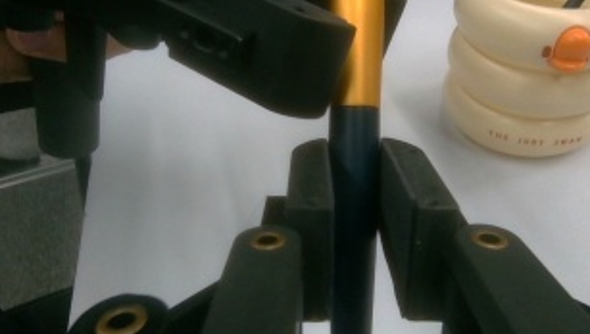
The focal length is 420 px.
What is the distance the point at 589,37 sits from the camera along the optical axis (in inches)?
7.37

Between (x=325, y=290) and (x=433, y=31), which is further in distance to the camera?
(x=433, y=31)

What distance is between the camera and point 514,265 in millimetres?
60

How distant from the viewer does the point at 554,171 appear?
9.83 inches

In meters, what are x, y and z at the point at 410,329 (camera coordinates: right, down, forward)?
(0.055, 0.077, 0.200)

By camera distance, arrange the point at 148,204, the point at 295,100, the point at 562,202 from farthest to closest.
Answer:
the point at 148,204 → the point at 562,202 → the point at 295,100

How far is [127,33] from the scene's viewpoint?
9.4cm

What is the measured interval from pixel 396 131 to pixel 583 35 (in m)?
0.128

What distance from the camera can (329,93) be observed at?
95 millimetres

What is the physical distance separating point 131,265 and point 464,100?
22.5 cm

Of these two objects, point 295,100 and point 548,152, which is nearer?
point 295,100

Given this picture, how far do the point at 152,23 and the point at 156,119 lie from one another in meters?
0.255

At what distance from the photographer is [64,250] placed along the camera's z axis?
1.090 meters

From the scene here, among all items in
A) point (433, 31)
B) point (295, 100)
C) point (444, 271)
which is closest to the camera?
point (444, 271)

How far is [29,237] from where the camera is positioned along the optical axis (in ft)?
3.713

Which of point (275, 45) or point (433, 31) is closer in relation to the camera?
point (275, 45)

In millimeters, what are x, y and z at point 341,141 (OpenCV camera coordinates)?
(10, -6, 88)

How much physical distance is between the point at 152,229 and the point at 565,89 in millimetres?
249

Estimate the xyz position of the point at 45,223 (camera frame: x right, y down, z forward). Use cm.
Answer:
(-66.9, 15.1, 115.8)

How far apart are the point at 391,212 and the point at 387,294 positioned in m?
0.145

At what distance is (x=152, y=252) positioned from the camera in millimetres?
251

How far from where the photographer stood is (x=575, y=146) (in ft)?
0.798

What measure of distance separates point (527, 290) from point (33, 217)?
4.432ft
